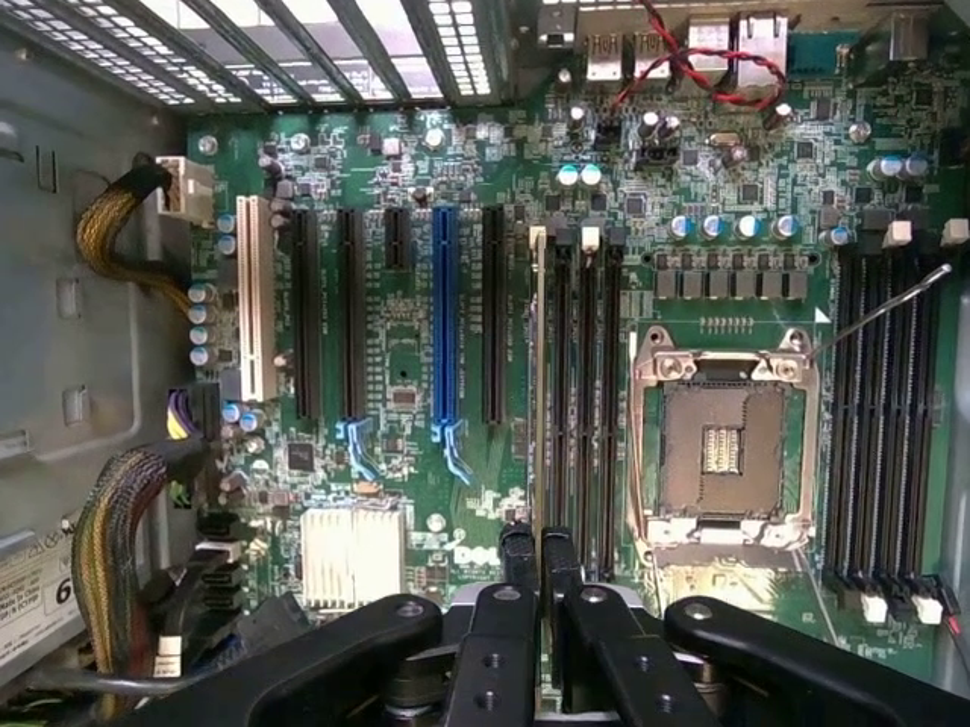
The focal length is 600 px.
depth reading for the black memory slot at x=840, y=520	24.4 cm
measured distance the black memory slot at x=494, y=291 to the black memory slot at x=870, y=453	16.7 cm
